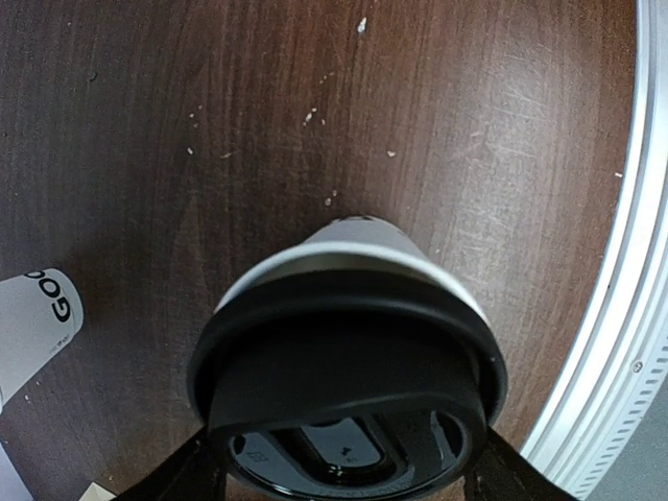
The distance from the camera to the point at x=618, y=452 is 9.4 inches.
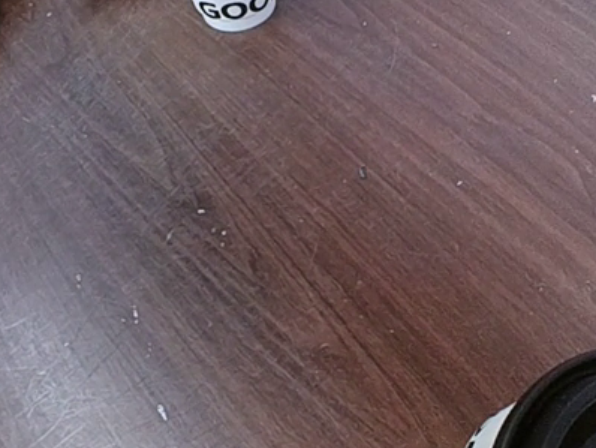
The distance from the camera to the point at x=264, y=149 is 12.9 inches.
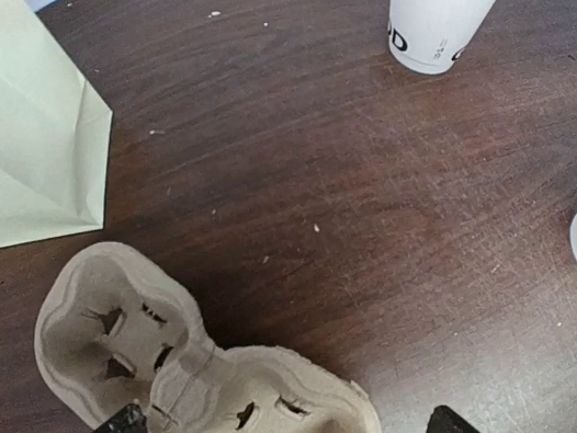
The distance from the camera to the point at x=489, y=93 is 10.9 inches.
